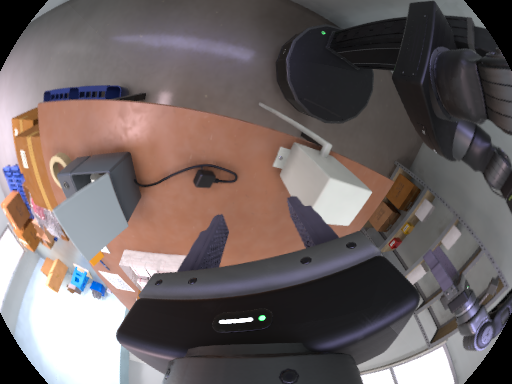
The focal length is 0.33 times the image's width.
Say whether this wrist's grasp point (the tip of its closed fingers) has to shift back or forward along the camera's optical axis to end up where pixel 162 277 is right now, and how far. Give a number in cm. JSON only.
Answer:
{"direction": "back", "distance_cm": 11.3}

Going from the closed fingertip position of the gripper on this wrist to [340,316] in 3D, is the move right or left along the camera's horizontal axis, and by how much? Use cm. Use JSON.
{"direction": "right", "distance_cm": 2.2}

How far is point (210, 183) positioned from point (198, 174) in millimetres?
35

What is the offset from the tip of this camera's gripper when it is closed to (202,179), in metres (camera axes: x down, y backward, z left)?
(-0.051, -0.145, 0.108)

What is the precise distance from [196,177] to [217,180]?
0.050m

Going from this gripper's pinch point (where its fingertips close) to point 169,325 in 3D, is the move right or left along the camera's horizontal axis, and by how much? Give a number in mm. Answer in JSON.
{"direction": "left", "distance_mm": 31}

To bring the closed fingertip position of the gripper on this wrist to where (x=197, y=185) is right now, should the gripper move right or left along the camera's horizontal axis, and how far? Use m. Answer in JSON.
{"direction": "left", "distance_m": 0.120}

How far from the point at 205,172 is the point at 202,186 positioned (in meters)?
0.031

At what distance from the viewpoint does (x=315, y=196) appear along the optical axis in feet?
0.853

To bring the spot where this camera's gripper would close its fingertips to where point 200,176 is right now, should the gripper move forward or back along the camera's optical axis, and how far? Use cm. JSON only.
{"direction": "forward", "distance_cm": 14.0}

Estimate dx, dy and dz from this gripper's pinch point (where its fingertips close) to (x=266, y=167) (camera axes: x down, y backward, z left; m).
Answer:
(-0.082, -0.204, -0.023)

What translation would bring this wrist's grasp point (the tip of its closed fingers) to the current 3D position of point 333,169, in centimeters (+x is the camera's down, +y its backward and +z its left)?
(-6.6, -9.7, -13.7)

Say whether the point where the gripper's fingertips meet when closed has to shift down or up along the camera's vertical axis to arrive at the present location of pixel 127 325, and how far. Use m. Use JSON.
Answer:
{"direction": "down", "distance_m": 0.027}

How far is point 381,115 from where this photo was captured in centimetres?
110.0

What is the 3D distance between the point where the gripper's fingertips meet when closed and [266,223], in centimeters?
32.0

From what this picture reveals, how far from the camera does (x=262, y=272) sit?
0.208 ft

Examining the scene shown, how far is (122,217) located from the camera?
10.60 inches

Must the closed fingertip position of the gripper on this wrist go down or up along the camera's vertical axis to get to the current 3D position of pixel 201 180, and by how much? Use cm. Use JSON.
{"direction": "up", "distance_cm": 4.9}

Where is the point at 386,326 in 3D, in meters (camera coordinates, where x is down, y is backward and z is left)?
(0.037, -0.026, -0.035)

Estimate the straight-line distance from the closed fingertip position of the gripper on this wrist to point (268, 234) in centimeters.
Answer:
36.2
